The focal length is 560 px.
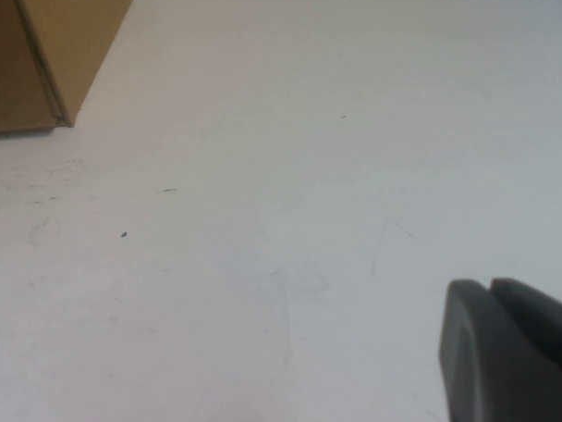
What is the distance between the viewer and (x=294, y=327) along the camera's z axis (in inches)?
11.31

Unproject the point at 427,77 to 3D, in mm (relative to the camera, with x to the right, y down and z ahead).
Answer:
(124, -114, 481)

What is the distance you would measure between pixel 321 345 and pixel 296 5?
18.15 inches

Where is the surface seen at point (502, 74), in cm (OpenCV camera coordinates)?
(18.4, -11.4, 47.5)

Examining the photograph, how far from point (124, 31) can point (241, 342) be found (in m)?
0.439

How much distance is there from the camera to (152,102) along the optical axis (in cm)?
48.0

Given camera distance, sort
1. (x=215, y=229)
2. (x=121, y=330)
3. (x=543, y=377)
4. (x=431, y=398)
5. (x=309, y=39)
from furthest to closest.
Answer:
1. (x=309, y=39)
2. (x=215, y=229)
3. (x=121, y=330)
4. (x=431, y=398)
5. (x=543, y=377)

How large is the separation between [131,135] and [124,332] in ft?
0.647

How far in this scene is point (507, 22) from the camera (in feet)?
1.814

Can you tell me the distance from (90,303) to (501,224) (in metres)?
0.242

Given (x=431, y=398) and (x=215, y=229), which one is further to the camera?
(x=215, y=229)

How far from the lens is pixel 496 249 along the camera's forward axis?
1.052ft

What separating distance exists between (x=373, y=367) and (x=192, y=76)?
339 mm

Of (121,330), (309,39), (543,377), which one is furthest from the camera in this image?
(309,39)

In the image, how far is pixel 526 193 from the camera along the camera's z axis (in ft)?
1.169

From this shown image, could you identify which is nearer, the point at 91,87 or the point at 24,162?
the point at 24,162

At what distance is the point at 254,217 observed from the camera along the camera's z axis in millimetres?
355

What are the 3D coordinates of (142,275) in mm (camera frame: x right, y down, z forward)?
(-80, 37, 323)

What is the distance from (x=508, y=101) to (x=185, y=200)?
262 millimetres

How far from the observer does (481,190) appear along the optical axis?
0.361 m

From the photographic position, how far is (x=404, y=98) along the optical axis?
17.93 inches

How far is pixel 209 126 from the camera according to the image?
444 mm

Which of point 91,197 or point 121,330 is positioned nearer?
point 121,330
